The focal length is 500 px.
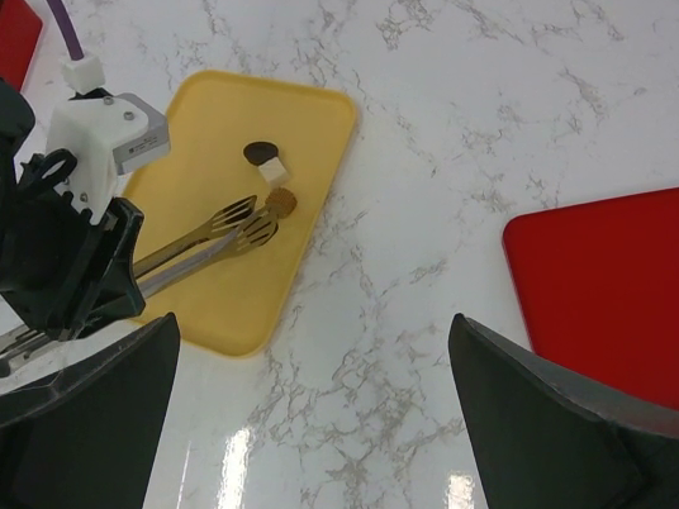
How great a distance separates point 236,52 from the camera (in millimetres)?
604

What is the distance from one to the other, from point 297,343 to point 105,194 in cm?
23.4

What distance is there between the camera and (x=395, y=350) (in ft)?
1.444

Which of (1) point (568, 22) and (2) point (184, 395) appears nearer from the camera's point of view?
(2) point (184, 395)

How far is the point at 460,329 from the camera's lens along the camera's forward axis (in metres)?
0.140

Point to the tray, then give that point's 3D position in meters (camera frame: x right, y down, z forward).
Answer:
[212, 298], at (-0.125, 0.043, 0.479)

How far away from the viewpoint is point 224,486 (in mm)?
414

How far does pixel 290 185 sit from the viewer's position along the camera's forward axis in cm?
51.7

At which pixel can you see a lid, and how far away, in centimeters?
(623, 291), 42.7 centimeters

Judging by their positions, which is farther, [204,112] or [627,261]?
[204,112]

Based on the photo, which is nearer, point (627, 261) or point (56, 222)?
point (56, 222)

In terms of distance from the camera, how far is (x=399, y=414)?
419mm

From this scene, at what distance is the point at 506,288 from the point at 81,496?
412 mm

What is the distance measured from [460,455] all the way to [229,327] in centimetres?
23.2

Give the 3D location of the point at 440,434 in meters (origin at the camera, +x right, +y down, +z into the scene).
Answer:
(0.083, 0.149, 0.408)

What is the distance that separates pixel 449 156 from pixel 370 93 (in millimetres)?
119

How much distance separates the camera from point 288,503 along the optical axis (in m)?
0.403

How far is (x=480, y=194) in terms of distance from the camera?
487 millimetres

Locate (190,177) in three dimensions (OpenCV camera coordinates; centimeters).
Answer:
(-16.4, -8.4, 53.7)
